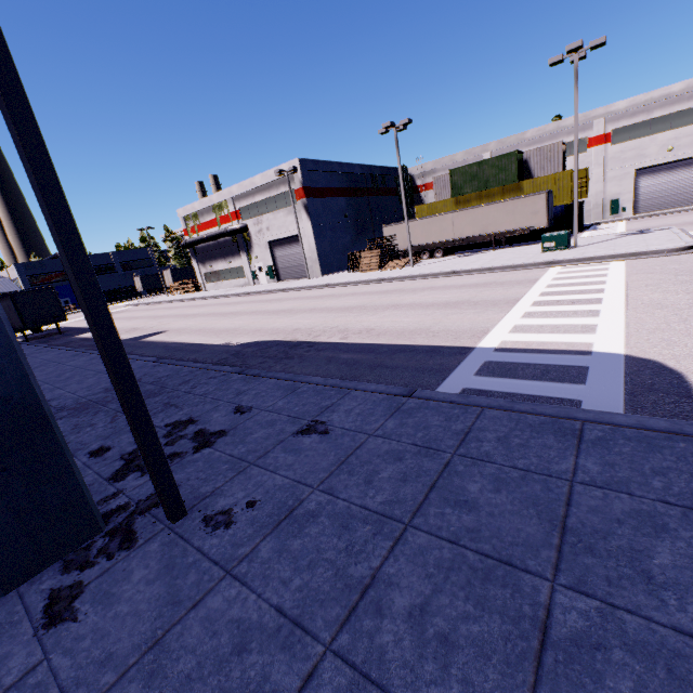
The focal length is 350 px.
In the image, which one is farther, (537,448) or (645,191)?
(645,191)

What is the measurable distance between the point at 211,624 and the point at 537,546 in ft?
9.19

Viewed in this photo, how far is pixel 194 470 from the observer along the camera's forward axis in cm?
508

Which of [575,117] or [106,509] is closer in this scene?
[106,509]

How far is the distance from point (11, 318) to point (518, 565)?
3824 cm

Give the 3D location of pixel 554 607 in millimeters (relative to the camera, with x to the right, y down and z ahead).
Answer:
(1497, 1878, 2488)

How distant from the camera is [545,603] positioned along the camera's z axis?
8.29 ft

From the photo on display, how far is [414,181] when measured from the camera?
159 ft

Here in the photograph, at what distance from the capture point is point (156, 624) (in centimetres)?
292

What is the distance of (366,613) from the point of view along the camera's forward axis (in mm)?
2693

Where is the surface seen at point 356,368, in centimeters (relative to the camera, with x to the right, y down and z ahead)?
(26, 55, 865)

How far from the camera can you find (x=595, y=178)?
36844mm

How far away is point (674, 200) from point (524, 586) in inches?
1860

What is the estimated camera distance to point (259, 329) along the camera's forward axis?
620 inches

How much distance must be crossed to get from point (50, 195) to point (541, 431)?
5.86m

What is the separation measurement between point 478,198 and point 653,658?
38.2 metres

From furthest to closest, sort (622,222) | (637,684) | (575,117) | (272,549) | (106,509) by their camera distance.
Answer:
(622,222) → (575,117) → (106,509) → (272,549) → (637,684)

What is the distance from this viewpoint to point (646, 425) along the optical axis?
13.7ft

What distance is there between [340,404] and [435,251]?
27088mm

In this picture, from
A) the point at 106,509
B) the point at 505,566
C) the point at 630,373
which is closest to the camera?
the point at 505,566

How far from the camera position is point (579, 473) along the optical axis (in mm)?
3656

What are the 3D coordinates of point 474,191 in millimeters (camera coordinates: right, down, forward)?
(12718, -15401, 34344)

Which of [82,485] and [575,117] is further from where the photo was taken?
[575,117]
